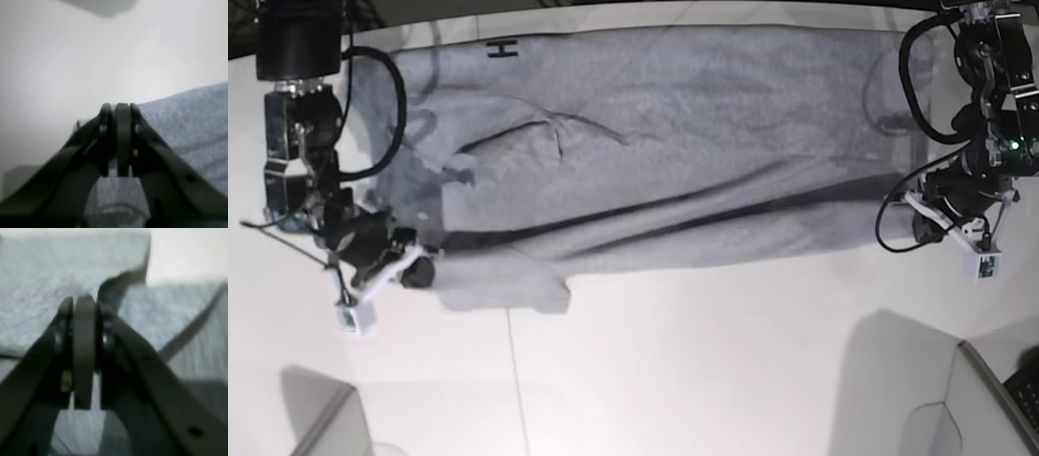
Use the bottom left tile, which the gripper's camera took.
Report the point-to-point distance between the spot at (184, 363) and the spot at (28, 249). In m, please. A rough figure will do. 0.15
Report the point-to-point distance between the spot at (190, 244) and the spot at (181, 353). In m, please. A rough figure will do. 0.08
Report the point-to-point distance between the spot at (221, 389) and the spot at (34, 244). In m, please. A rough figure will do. 0.17
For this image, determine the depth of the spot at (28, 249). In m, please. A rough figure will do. 0.20
